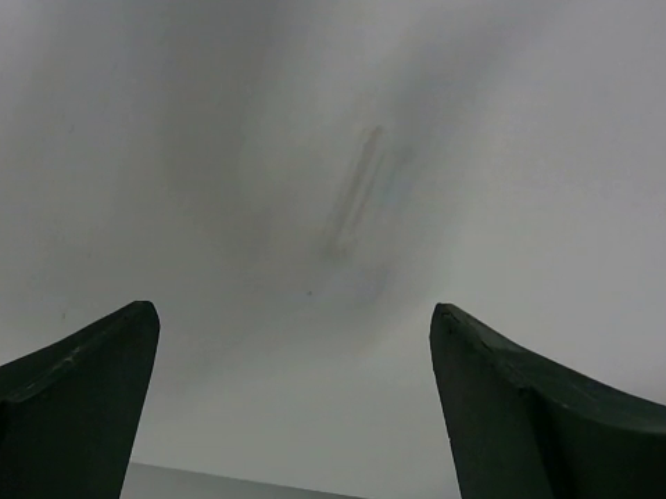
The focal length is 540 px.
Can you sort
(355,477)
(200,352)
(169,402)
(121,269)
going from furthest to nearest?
1. (355,477)
2. (169,402)
3. (200,352)
4. (121,269)

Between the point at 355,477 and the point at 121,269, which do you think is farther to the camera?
the point at 355,477

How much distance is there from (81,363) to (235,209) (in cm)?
7.1

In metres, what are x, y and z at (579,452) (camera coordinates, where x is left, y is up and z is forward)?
(-0.031, -0.026, 0.069)

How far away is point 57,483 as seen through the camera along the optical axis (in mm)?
92

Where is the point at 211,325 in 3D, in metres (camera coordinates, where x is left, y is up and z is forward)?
(0.046, -0.029, 0.203)

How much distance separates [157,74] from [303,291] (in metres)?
0.092

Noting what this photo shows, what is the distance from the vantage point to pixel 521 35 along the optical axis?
126 millimetres

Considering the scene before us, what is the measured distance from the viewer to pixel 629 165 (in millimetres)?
157

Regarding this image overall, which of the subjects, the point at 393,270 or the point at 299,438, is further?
the point at 299,438

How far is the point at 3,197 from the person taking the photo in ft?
0.496

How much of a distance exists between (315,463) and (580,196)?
218 millimetres

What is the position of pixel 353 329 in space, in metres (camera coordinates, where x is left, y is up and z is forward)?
(-0.008, -0.031, 0.211)

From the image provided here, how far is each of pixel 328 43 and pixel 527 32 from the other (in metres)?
0.046

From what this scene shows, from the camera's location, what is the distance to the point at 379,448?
0.982 feet

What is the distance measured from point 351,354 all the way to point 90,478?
131 millimetres

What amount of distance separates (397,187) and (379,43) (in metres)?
0.045

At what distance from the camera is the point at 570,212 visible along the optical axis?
0.559 feet

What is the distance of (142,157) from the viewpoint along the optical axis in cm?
14.4

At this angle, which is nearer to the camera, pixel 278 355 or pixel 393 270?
pixel 393 270

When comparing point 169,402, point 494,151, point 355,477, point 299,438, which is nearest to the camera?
point 494,151

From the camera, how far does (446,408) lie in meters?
0.138

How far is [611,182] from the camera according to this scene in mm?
162
